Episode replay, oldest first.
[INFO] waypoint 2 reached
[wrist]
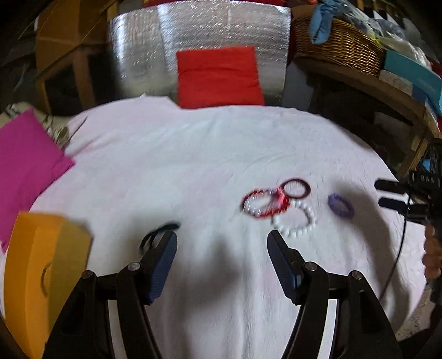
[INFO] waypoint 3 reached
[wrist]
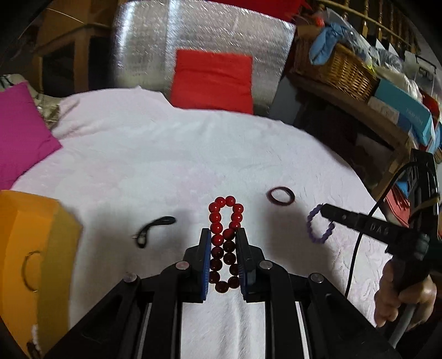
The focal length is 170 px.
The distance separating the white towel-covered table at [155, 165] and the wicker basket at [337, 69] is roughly 0.782 meters.
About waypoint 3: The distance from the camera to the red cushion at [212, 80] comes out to 0.683 meters.
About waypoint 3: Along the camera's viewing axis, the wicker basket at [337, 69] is 0.449 meters out.
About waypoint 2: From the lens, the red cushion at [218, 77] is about 0.662 meters away.
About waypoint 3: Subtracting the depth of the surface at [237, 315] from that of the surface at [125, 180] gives 0.116 meters.
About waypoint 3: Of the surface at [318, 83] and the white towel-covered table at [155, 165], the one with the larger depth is the surface at [318, 83].
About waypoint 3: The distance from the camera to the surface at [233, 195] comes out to 0.283 meters.
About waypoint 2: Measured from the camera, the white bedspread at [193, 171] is 0.304 meters away.
